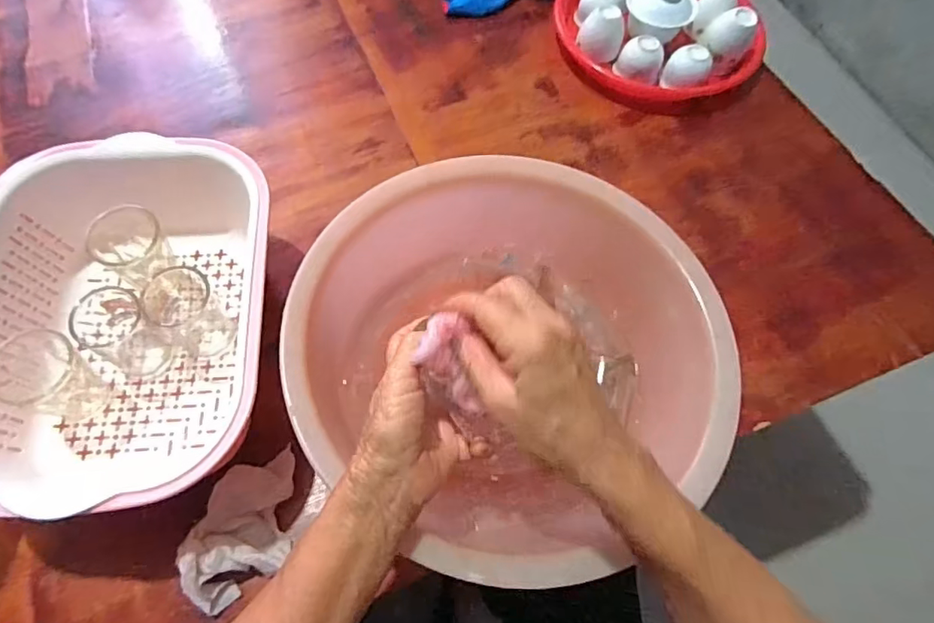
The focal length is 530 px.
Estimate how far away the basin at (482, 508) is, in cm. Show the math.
Endpoints: (280, 373), (740, 373)
Actual span ≈ 38.4 cm
Span in pixels = 740 - 280 = 460 px
Depth = focal length · actual span / span in pixels = 530 · 38.4 / 460 = 44.2 cm
